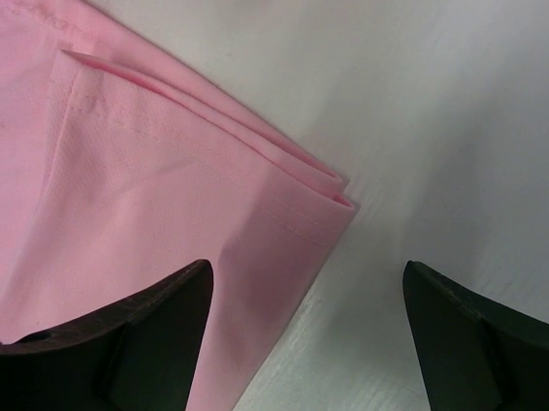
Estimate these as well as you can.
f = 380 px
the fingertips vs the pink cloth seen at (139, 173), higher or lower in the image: lower
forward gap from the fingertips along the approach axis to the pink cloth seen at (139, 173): 0.042 metres
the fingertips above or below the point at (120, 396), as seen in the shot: above
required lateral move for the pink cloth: left
